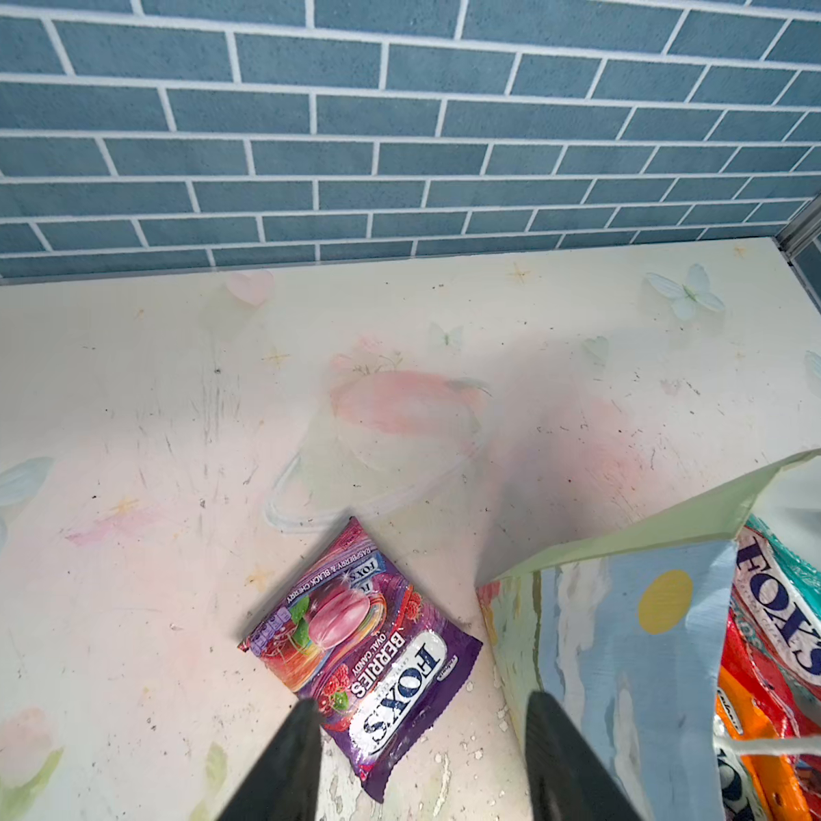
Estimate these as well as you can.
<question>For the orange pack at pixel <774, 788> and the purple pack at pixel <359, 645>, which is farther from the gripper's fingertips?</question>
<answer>purple pack</answer>
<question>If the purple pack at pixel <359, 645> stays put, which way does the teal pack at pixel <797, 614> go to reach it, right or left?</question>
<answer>left</answer>
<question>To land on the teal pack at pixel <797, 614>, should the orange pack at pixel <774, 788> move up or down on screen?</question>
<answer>up</answer>
